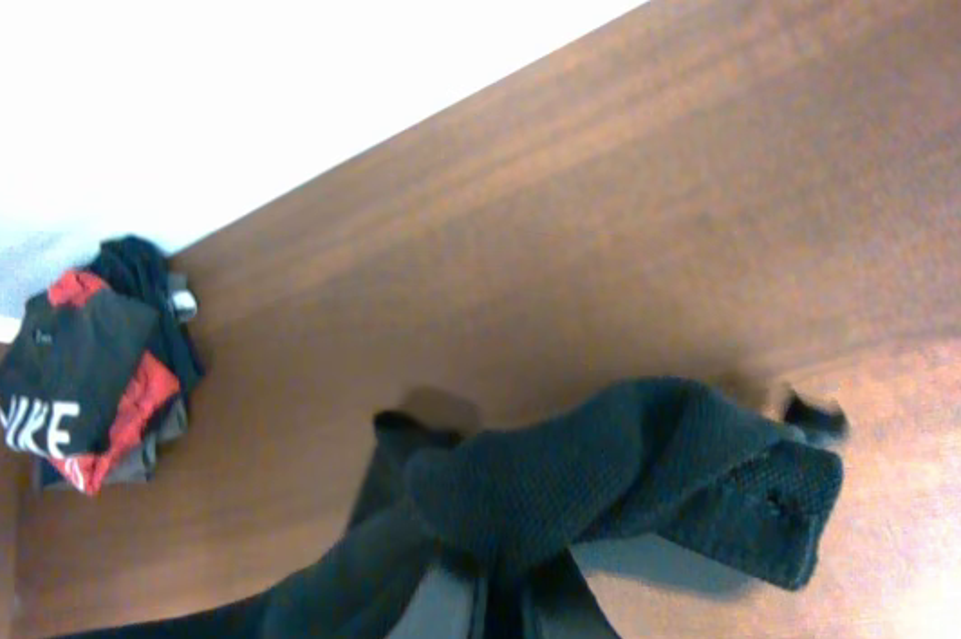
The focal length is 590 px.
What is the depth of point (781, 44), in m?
0.541
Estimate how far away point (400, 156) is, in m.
0.711
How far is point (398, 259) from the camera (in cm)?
67.4
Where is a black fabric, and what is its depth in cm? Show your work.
Location: (130, 264)
Opposite edges: (108, 241), (197, 357)
Apparent size = √((197 − 108)² + (357 − 241)²) = 146 px
Real size ≈ 20.2 cm
Depth = focal length × real size / apparent size = 590 × 20.2 / 146 = 81.6 cm
